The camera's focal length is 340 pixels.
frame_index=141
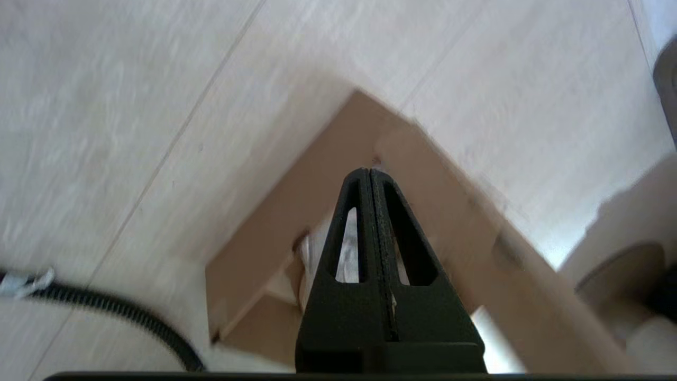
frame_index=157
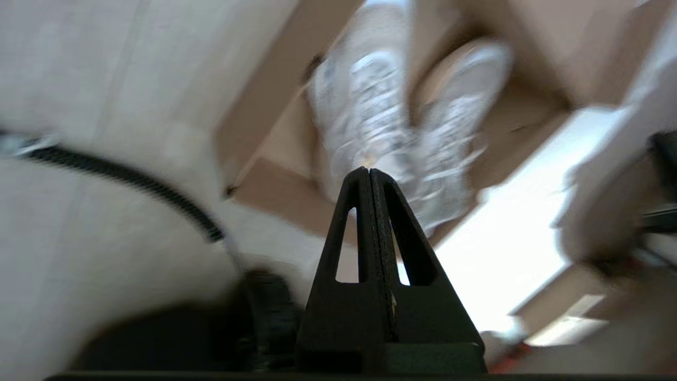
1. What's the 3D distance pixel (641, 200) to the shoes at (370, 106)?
41.3 inches
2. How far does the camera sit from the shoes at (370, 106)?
15.8 inches
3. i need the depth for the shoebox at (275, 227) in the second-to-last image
15.9 inches
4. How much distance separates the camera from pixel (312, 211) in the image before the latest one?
14.4 inches
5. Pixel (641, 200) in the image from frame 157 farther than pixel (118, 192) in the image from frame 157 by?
21.4 inches
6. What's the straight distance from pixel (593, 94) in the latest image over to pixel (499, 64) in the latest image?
5.0 inches
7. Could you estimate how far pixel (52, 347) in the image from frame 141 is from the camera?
17.6 inches
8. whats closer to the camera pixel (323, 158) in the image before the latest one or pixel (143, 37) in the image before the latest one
pixel (143, 37) in the image before the latest one
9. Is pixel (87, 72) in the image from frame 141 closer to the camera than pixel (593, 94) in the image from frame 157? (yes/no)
yes
